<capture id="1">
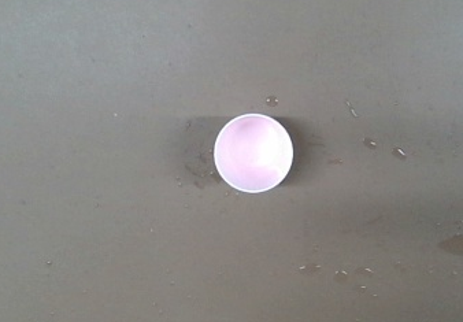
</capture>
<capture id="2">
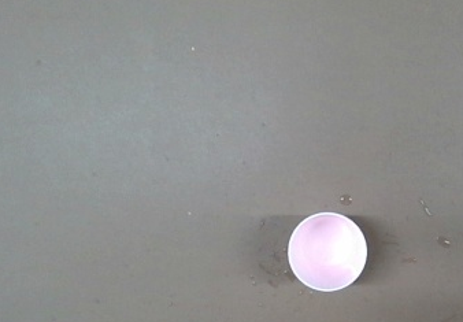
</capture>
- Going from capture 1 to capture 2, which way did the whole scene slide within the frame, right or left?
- Right
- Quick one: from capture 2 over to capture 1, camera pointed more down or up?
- Down
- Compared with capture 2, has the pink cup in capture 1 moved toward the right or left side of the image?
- Left
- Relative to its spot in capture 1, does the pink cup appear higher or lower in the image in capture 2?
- Lower
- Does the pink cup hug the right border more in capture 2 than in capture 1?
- Yes
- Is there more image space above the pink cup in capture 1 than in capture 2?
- No
